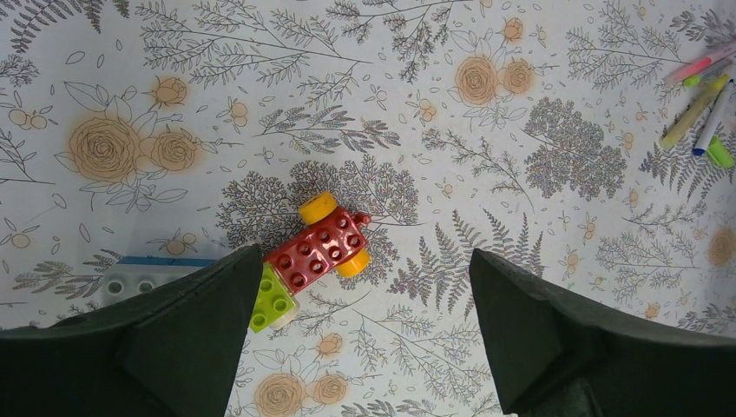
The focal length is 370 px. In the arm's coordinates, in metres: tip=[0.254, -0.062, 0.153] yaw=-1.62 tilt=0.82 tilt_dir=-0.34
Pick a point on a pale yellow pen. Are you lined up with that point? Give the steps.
Pale yellow pen: pixel (675, 134)
Going straight down, the gripper lands at: (317, 223)
Offset right in the image ≈ 0.359 m
Offset up in the image ≈ 0.076 m
Image right, in the arm's axes = (cos(yaw), sin(yaw)) = (cos(-1.62), sin(-1.62)) = (-0.049, -0.999)
Image up, in the arm's axes = (-sin(yaw), cos(yaw)) = (0.999, -0.049)
Move = offset right · image right + offset up · image up = 0.359 · (-0.049, -0.999) + 0.076 · (0.999, -0.049) = (0.058, -0.362) m
Target = tip + move = (0.254, -0.062) + (0.058, -0.362) = (0.312, -0.424) m
Length of the move = √(0.058² + (-0.362)²) = 0.367 m
Lined up (within 0.02 m)? 0.367 ≥ 0.02, so no
